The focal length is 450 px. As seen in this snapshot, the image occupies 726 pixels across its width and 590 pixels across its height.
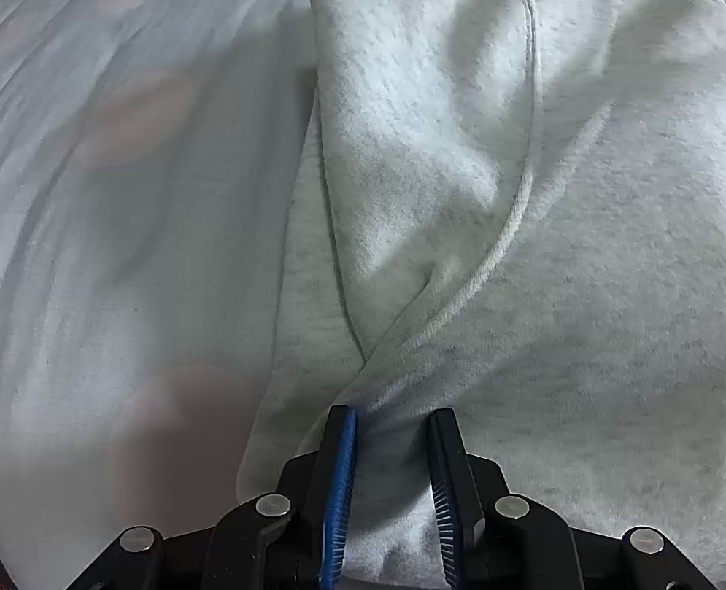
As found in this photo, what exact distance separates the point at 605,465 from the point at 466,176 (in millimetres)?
101

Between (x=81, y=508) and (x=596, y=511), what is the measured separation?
0.594ft

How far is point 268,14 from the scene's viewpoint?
21.6cm

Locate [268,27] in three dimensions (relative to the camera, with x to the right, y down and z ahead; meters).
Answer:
(-0.053, -0.145, 0.210)

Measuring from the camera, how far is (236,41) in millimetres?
205

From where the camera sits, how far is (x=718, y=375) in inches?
4.25

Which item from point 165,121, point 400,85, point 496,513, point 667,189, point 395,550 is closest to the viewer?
point 496,513

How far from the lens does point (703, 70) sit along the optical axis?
0.144m

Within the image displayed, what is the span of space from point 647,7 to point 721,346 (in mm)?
193

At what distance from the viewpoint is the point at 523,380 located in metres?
0.119

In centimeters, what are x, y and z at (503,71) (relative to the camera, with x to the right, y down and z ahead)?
(5.5, -9.1, 16.0)

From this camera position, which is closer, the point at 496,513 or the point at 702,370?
the point at 496,513

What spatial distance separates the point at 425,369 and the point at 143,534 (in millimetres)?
79

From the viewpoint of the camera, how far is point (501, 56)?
6.35 inches

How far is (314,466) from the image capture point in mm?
91

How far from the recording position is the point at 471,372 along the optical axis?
0.118 m

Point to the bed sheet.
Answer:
[61, 219]

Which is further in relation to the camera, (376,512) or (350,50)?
(350,50)

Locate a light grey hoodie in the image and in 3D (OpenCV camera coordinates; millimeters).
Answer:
(572, 263), at (62, -9, 123)
